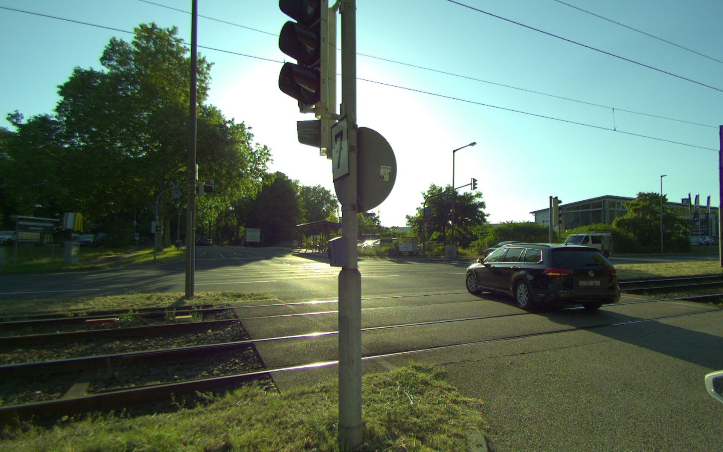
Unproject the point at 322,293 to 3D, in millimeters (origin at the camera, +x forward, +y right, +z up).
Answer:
(10571, -1199, -1762)

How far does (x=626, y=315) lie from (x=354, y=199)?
7128 mm

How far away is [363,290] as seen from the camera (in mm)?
11112

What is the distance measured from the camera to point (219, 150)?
34096 mm

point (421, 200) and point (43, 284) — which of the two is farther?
point (421, 200)

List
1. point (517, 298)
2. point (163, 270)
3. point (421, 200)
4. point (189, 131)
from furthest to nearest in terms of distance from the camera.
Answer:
point (421, 200) > point (163, 270) > point (189, 131) > point (517, 298)

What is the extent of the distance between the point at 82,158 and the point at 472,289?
34.2 metres

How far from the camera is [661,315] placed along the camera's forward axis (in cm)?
717

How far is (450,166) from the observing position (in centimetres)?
3584

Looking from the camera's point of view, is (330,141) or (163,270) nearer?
(330,141)

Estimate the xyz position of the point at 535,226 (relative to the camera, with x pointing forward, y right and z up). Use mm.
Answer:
(42004, 19379, 255)

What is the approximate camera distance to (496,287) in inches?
372

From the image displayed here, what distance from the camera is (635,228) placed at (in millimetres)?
52542

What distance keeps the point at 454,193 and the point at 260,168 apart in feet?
68.7

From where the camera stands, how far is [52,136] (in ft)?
102

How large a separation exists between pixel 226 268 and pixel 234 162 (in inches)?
820

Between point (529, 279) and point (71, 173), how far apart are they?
118 feet

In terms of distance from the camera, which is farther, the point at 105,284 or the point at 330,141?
the point at 105,284

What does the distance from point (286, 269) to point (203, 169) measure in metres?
25.6

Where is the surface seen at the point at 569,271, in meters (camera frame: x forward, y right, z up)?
(7.31, 4.05, -0.81)

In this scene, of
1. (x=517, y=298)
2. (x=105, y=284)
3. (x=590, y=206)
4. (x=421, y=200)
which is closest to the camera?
(x=517, y=298)

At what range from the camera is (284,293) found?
1032cm

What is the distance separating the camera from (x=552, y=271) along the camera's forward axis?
24.0 ft
